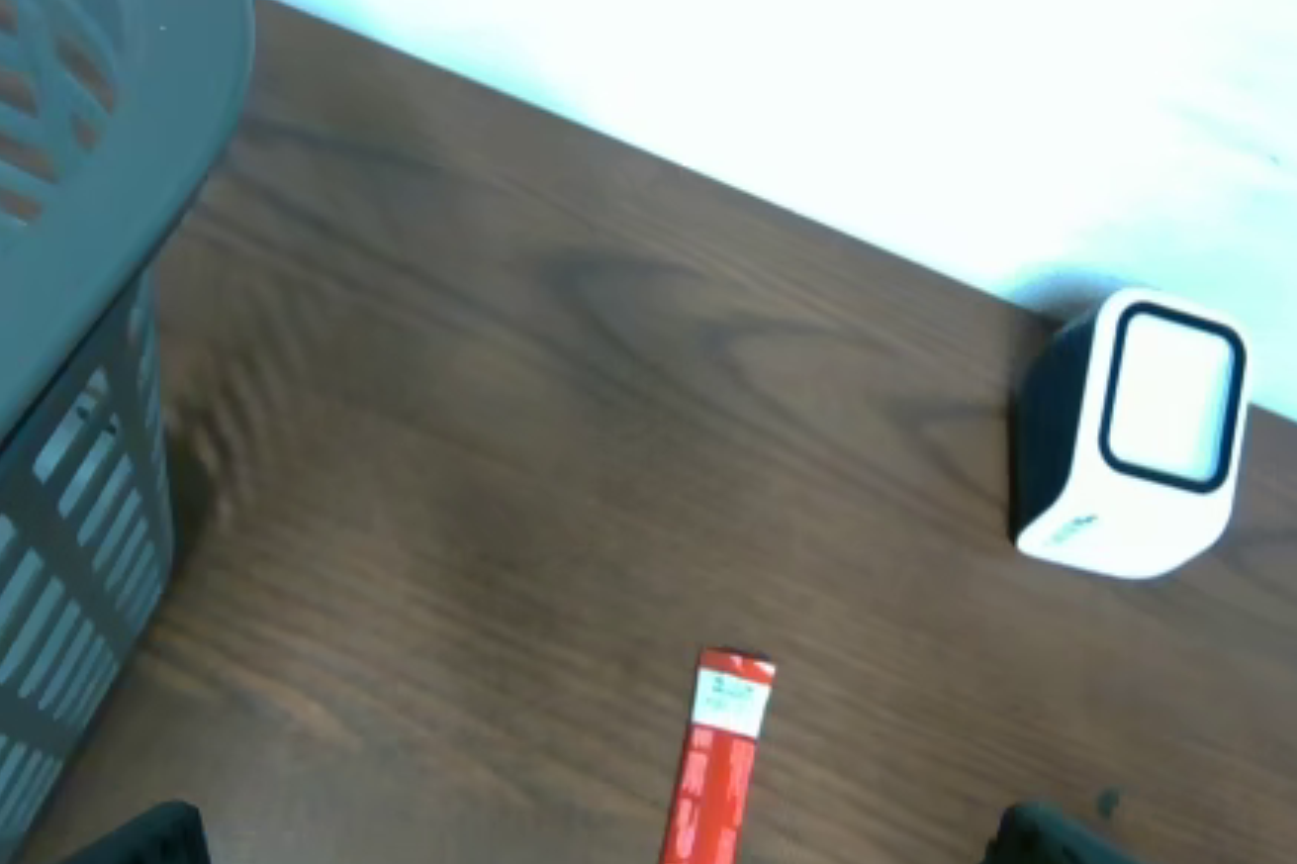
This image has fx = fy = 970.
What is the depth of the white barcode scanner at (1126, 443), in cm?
47.8
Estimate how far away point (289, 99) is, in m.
0.49
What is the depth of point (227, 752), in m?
0.38
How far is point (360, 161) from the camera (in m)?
0.49
